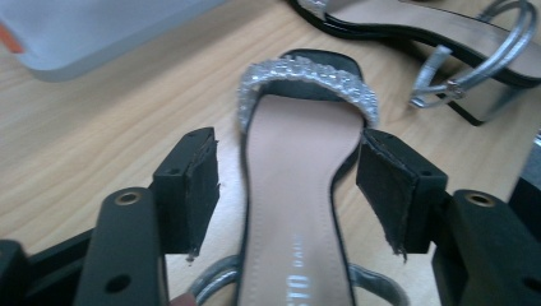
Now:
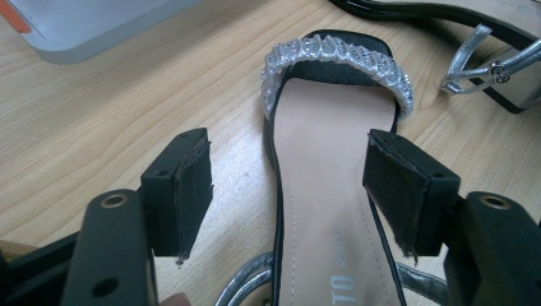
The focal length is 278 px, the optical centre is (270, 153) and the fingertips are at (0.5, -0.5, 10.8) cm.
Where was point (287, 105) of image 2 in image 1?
[262, 119]
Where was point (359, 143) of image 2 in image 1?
[327, 154]
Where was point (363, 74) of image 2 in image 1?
[329, 91]
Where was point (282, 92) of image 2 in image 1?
[257, 108]
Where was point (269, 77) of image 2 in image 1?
[243, 95]
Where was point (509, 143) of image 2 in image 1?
[470, 154]
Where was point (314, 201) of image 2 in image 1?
[280, 208]
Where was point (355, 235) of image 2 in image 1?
[315, 239]
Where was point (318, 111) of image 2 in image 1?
[290, 125]
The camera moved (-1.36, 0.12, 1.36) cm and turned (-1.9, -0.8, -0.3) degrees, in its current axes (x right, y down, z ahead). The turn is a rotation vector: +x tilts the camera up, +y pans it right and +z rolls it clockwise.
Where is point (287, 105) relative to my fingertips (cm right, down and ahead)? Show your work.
In image 1: (262, 119)
Lens distortion: small
With the camera's turn undone = (262, 119) rotated by (1.9, 0.8, 0.3) degrees = (266, 110)
Shift in x = 266 − 287 = -21 px
Pixels from centre = 266 − 270 = -4 px
Depth = (focal length × move right − pixels from centre × move ahead) ÷ shift = (278 × (-1.36) − (-4) × 1.36) ÷ (-21) = (-378.08 − (-5.44)) ÷ (-21) = -372.64 ÷ (-21) = 17.7 cm
Right of the camera = (x − centre x) × depth ÷ focal length = (287 − 270) × 17.7 ÷ 278 = 1.1 cm
Down from the camera = (y − centre y) × depth ÷ focal length = (105 − 153) × 17.7 ÷ 278 = -3.1 cm
From the fingertips = (right, down, depth) − fingertips = (1.1, -3.1, 17.7) − (0.5, -0.5, 10.8) = (0.6, -2.6, 6.9) cm
If I closed now, would that point be between the fingertips? no
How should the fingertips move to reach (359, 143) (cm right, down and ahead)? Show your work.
In image 1: (327, 154)
Lens distortion: small
With the camera's turn undone = (327, 154) rotated by (1.9, 0.8, 0.3) degrees = (331, 145)
Shift in x = 331 − 359 = -28 px
Pixels from centre = 331 − 270 = 61 px
Depth = (focal length × move right − pixels from centre × move ahead) ÷ shift = (278 × (-1.36) − 61 × 1.36) ÷ (-28) = (-378.08 − 82.96) ÷ (-28) = -461.04 ÷ (-28) = 16.5 cm
Right of the camera = (x − centre x) × depth ÷ focal length = (359 − 270) × 16.5 ÷ 278 = 5.3 cm
Down from the camera = (y − centre y) × depth ÷ focal length = (143 − 153) × 16.5 ÷ 278 = -0.6 cm
From the fingertips = (right, down, depth) − fingertips = (5.3, -0.6, 16.5) − (0.5, -0.5, 10.8) = (4.8, -0.1, 5.7) cm
If I closed now, would that point be between the fingertips? no
